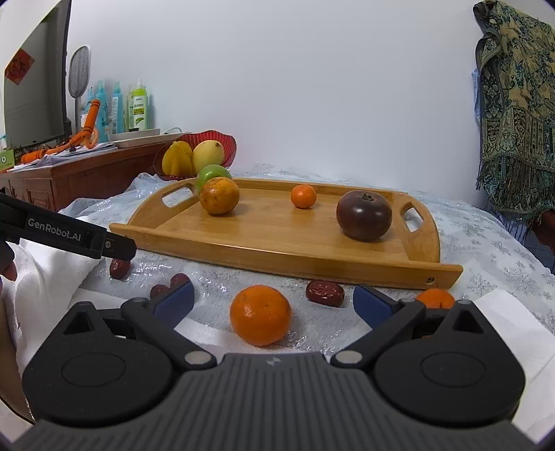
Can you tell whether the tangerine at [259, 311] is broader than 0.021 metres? Yes
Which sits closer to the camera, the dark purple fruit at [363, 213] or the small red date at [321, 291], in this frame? The small red date
